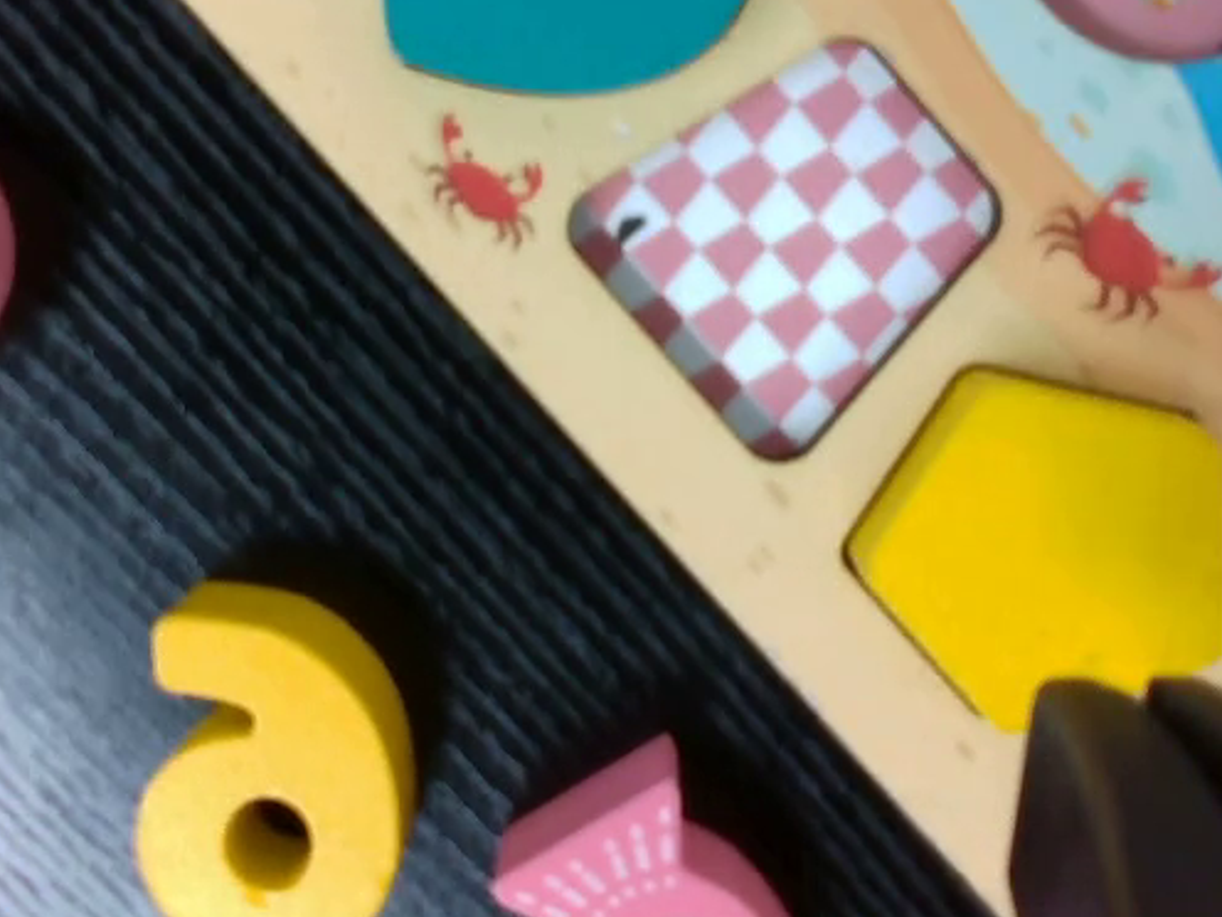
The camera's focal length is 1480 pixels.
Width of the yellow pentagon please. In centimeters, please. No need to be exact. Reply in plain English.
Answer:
Around 4 cm across.
